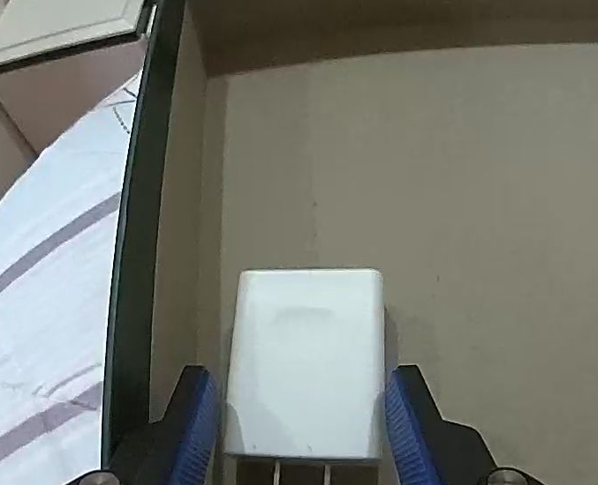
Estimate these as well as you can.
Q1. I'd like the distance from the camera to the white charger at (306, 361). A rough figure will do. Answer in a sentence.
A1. The white charger at (306, 361) sits 13 cm from the camera.

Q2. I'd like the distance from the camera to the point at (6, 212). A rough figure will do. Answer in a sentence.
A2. The point at (6, 212) sits 20 cm from the camera.

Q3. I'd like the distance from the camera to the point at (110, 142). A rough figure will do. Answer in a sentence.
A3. The point at (110, 142) sits 21 cm from the camera.

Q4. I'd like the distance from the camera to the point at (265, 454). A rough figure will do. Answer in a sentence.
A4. The point at (265, 454) sits 12 cm from the camera.

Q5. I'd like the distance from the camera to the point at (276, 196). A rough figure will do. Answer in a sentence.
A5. The point at (276, 196) sits 18 cm from the camera.

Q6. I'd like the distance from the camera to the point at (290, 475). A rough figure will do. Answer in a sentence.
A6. The point at (290, 475) sits 14 cm from the camera.

